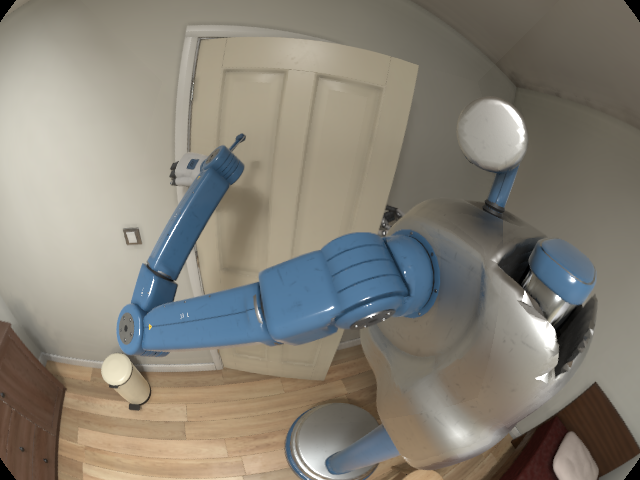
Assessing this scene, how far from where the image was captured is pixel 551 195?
102.3 centimetres

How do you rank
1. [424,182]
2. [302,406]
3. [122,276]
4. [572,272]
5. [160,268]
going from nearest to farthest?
1. [572,272]
2. [160,268]
3. [122,276]
4. [424,182]
5. [302,406]

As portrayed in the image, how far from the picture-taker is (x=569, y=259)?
0.178 m

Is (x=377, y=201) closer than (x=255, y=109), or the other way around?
(x=255, y=109)

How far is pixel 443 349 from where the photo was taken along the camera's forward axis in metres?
0.284

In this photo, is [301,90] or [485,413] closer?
[485,413]

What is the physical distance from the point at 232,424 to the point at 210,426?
15.6 centimetres

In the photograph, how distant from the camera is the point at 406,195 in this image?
1238 mm

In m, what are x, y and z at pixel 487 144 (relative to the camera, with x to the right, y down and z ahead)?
(0.238, -0.136, 0.253)

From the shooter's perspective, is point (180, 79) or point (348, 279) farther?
point (180, 79)

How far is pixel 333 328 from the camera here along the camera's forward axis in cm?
32.7

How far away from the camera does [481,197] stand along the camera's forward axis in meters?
1.527

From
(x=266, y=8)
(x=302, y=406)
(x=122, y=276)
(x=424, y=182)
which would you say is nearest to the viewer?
(x=266, y=8)

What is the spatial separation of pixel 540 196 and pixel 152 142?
224.3cm

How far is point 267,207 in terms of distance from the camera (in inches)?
35.07

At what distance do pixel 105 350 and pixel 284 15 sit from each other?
7.270ft

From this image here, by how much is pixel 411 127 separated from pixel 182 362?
2.097m

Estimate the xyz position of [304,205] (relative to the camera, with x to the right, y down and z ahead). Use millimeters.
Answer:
(-59, -132, 885)

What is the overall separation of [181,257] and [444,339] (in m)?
0.518

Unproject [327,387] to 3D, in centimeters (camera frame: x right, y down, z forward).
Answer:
(5.7, 112.6, 153.7)

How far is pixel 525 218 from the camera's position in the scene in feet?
4.089

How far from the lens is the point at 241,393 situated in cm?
136.6
